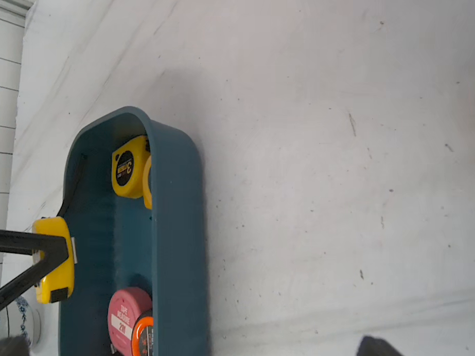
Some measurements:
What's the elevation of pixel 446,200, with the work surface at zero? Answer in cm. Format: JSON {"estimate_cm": 0.0}
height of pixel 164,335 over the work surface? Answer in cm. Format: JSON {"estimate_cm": 5.9}
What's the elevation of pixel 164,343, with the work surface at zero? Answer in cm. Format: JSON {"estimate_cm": 5.9}
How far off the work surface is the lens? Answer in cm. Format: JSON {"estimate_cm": 22.1}
